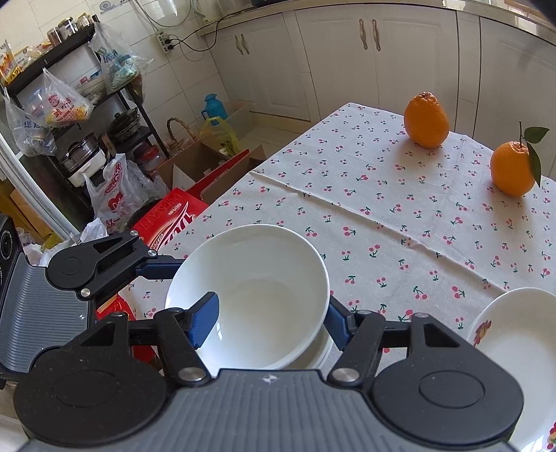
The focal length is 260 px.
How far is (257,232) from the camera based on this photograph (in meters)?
0.168

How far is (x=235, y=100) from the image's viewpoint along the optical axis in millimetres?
1794

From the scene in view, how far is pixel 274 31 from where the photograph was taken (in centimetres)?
109.2

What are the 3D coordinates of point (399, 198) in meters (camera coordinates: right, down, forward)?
(0.163, -0.038, 0.324)

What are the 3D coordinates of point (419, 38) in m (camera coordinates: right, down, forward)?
(0.526, -0.700, 0.668)

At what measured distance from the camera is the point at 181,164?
1.080 m

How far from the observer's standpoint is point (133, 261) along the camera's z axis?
0.169 metres

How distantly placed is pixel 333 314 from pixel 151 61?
1.386m

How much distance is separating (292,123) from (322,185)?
132.5 cm

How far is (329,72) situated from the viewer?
1097 millimetres

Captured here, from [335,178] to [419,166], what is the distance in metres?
0.137

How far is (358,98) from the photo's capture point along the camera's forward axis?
1.103 metres

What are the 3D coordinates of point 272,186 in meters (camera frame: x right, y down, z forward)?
(-0.008, -0.061, 0.398)

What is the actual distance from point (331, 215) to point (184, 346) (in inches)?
11.32

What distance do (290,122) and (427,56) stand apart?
989 mm

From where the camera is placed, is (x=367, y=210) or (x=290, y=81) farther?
(x=290, y=81)

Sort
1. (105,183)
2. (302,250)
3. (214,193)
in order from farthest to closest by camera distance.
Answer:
(105,183) > (214,193) > (302,250)

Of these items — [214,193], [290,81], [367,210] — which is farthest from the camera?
[290,81]

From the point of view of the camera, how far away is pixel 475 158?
13.35 inches

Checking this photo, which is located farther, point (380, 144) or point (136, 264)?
point (380, 144)

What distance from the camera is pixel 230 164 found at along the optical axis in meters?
0.882

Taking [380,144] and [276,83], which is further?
[276,83]
